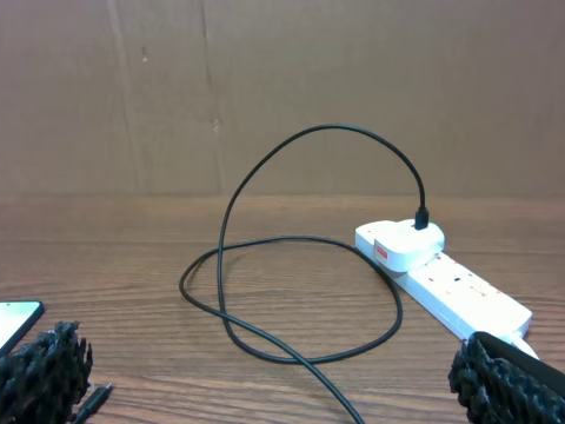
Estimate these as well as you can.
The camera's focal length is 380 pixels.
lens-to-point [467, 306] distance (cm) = 33.7
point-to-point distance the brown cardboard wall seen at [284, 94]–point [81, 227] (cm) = 36.0
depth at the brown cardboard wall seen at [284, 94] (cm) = 56.9
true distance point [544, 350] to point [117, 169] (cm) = 63.2
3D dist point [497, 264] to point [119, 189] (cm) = 58.9
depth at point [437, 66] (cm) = 53.1
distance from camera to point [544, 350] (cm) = 32.2
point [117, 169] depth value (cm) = 65.1
